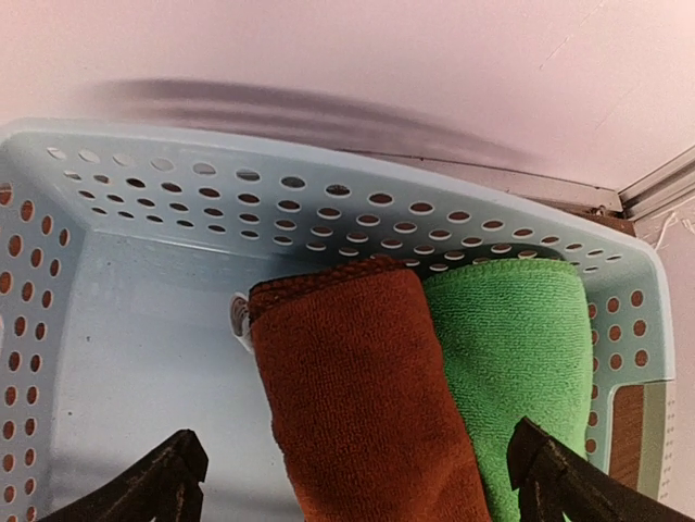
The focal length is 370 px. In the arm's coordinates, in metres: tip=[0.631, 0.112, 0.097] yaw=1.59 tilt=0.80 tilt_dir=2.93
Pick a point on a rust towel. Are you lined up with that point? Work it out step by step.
Rust towel: at (373, 439)
Spot straight below the gripper: (351, 451)
Gap right in the picture: about 0.007 m
Gap up in the picture: about 0.003 m
Picture right, in the arm's axes = (cos(yaw), sin(yaw)) = (cos(1.59), sin(1.59)) = (-0.019, 1.000)
Picture up, in the arm's axes = (-sin(yaw), cos(yaw)) = (-1.000, -0.019)
Move = gap right * picture right + gap up * picture up = 0.007 * (-0.019, 1.000) + 0.003 * (-1.000, -0.019) = (-0.003, 0.007) m
New position = tip + move = (0.631, 0.112) + (-0.003, 0.007) = (0.628, 0.119) m
Length of the move = sqrt((-0.003)^2 + 0.007^2) = 0.008 m
Lined up (within 0.02 m)? 0.008 < 0.02, so yes
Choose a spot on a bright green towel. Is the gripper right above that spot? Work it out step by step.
Bright green towel: at (510, 318)
Spot straight below the gripper: (351, 451)
Gap right in the picture: about 0.063 m
Gap up in the picture: about 0.043 m
Picture right, in the arm's axes = (cos(yaw), sin(yaw)) = (cos(1.59), sin(1.59)) = (-0.019, 1.000)
Picture up, in the arm's axes = (-sin(yaw), cos(yaw)) = (-1.000, -0.019)
Move = gap right * picture right + gap up * picture up = 0.063 * (-0.019, 1.000) + 0.043 * (-1.000, -0.019) = (-0.044, 0.062) m
New position = tip + move = (0.631, 0.112) + (-0.044, 0.062) = (0.587, 0.174) m
Length of the move = sqrt((-0.044)^2 + 0.062^2) = 0.076 m
Lined up (within 0.02 m)? 0.076 >= 0.02, so no
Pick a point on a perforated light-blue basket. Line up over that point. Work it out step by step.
Perforated light-blue basket: at (134, 227)
Spot straight below the gripper: (351, 451)
Gap right in the picture: about -0.095 m
Gap up in the picture: about 0.088 m
Picture right, in the arm's axes = (cos(yaw), sin(yaw)) = (cos(1.59), sin(1.59)) = (-0.019, 1.000)
Picture up, in the arm's axes = (-sin(yaw), cos(yaw)) = (-1.000, -0.019)
Move = gap right * picture right + gap up * picture up = -0.095 * (-0.019, 1.000) + 0.088 * (-1.000, -0.019) = (-0.086, -0.097) m
New position = tip + move = (0.631, 0.112) + (-0.086, -0.097) = (0.545, 0.015) m
Length of the move = sqrt((-0.086)^2 + (-0.097)^2) = 0.130 m
Lined up before the move (within 0.02 m)? 0.130 >= 0.02, so no
